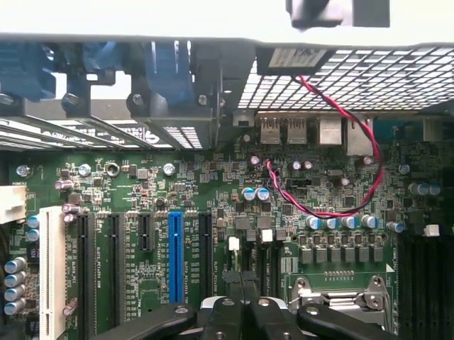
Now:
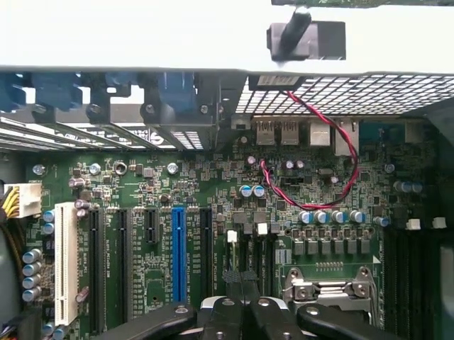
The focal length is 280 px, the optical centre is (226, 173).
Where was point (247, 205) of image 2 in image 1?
[250, 209]
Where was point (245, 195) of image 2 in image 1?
[247, 199]
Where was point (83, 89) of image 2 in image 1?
[57, 76]
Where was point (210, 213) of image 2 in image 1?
[210, 218]
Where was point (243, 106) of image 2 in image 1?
[247, 100]
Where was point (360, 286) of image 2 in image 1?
[372, 297]
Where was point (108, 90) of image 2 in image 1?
[88, 77]
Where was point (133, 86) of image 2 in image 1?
[117, 73]
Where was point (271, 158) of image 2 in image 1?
[276, 158]
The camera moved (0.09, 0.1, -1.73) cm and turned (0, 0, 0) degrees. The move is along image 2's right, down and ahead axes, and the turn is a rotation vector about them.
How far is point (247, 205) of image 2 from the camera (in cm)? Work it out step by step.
In image 1: (250, 209)
Lens distortion: small
Corrected for the turn = (250, 209) rotated by (0, 0, 0) degrees = (250, 209)
Shift in y = 209 - 205 = 4 px, too small to triangulate
Depth ≈ 21.7 cm
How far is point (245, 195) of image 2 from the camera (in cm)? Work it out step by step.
In image 1: (247, 199)
Lens distortion: small
Corrected for the turn = (247, 199) rotated by (0, 0, 0) degrees = (247, 199)
Shift in y = 199 - 195 = 4 px, too small to triangulate
Depth ≈ 20.8 cm
